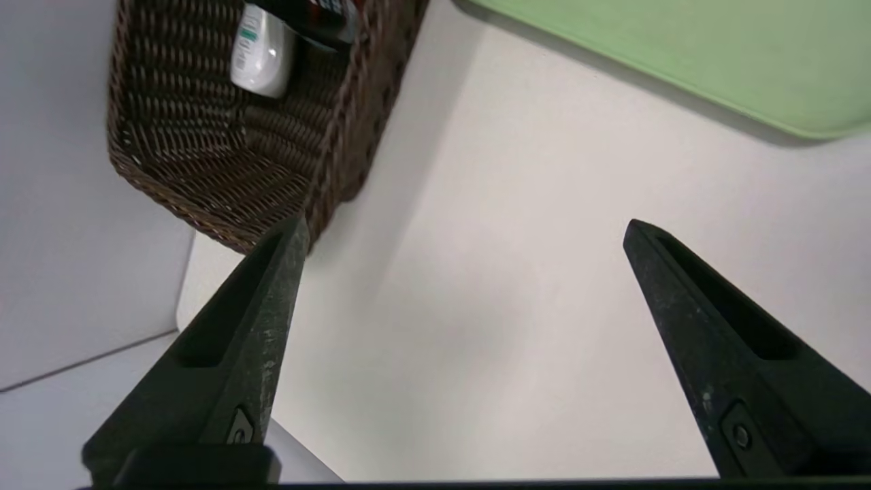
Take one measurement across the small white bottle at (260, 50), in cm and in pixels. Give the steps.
True size ≈ 4.4 cm
Endpoints: (234, 43), (293, 59)
Size in the image = sqrt((293 - 234)^2 + (59 - 43)^2) = 61 px
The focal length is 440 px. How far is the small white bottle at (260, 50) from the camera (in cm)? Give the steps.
Distance from the camera = focal length * true size / size in the image = 440 * 4.4 / 61 = 31.7 cm
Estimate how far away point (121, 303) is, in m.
0.428
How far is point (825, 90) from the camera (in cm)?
22.8
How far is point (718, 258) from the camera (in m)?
0.261
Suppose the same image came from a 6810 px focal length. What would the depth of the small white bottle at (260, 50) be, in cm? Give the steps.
Distance from the camera = focal length * true size / size in the image = 6810 * 4.4 / 61 = 491.2 cm
